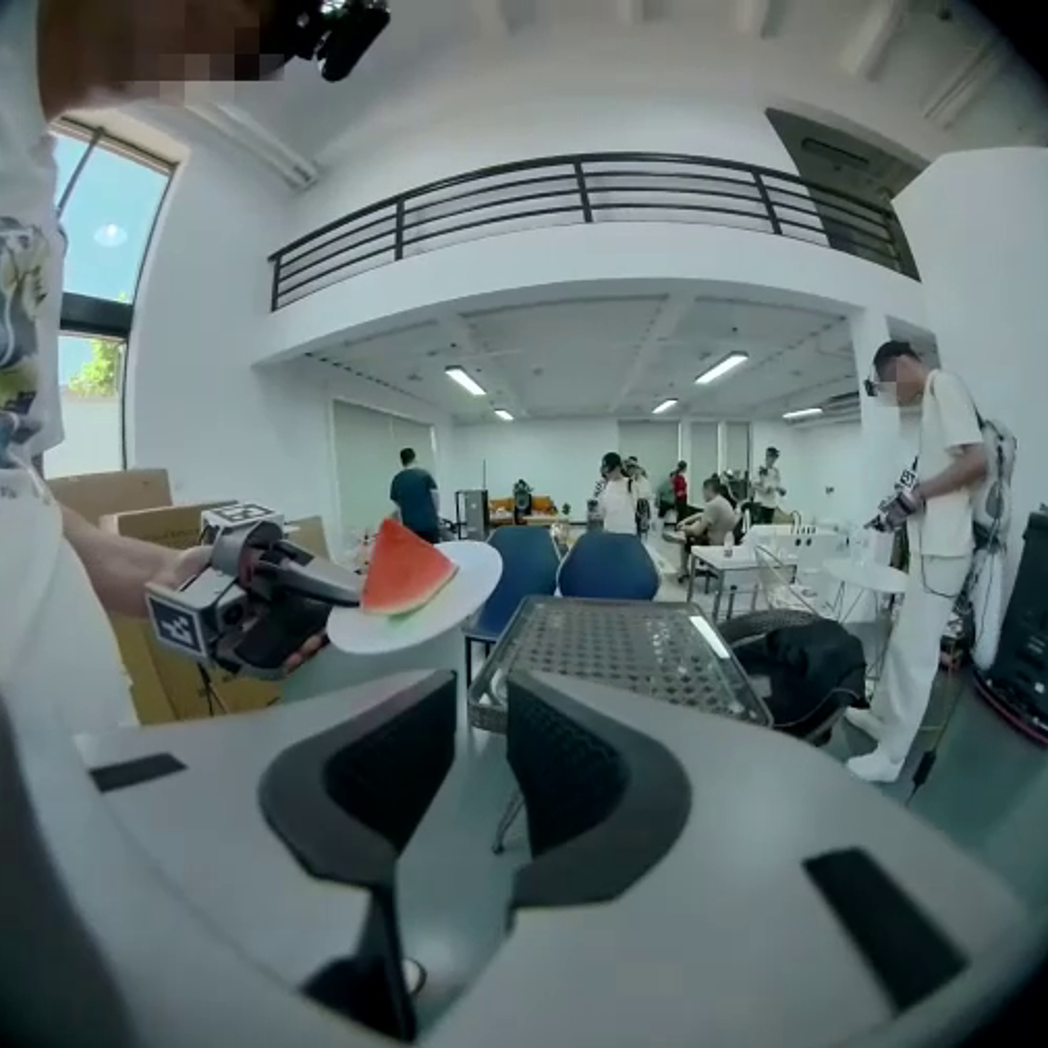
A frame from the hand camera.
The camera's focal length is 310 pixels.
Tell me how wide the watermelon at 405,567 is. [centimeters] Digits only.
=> 5.6
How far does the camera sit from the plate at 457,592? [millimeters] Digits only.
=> 230
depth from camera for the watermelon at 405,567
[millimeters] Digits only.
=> 234
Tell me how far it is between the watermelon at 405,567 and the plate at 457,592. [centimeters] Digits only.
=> 4.4
